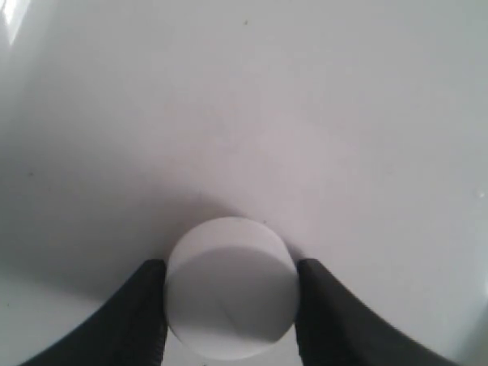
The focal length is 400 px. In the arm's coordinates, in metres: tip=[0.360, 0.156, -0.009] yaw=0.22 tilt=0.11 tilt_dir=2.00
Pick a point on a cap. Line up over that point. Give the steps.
Cap: pixel (230, 287)
Where the gripper would land: (233, 291)
Offset right in the picture ≈ -0.002 m
Offset up in the picture ≈ 0.012 m
Picture right, in the arm's axes = (cos(yaw), sin(yaw)) = (cos(0.22), sin(0.22)) = (0.976, 0.218)
Picture up, in the arm's axes = (-sin(yaw), cos(yaw)) = (-0.218, 0.976)
Move = offset right × picture right + offset up × picture up = -0.002 × (0.976, 0.218) + 0.012 × (-0.218, 0.976) = (-0.005, 0.011) m
Target = tip + move = (0.360, 0.156) + (-0.005, 0.011) = (0.355, 0.167) m
Length of the move = √((-0.005)² + 0.011²) = 0.012 m
Already lined up (within 0.02 m)? 0.012 < 0.02, so yes
